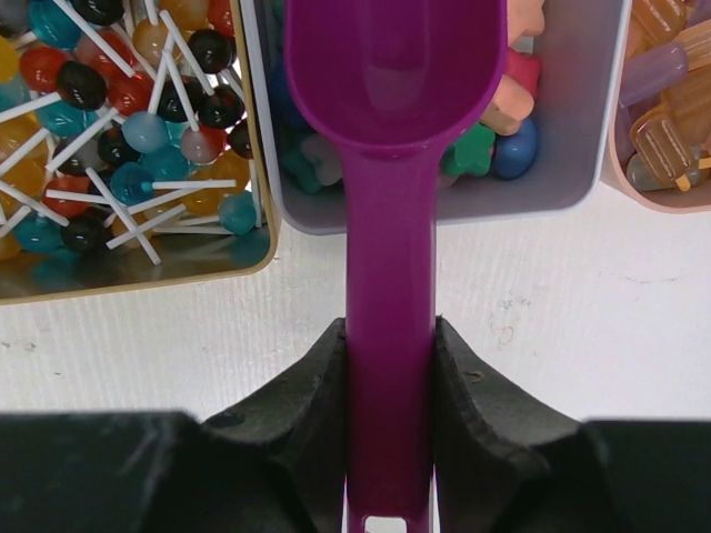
Where along the depth axis is pixel x=613, y=281, counting from the camera? around 226mm
closer to camera: pixel x=23, y=93 or pixel x=508, y=241? pixel x=23, y=93
What's the depth of pixel x=450, y=100 in this frame? around 118mm
Pixel x=113, y=382 and pixel x=12, y=208: which is further from the camera? pixel x=113, y=382
how far away is pixel x=218, y=304 from the camera in this shot around 213mm
What's the as-the-crow-flies distance from pixel x=218, y=304 to pixel x=508, y=241? around 131mm
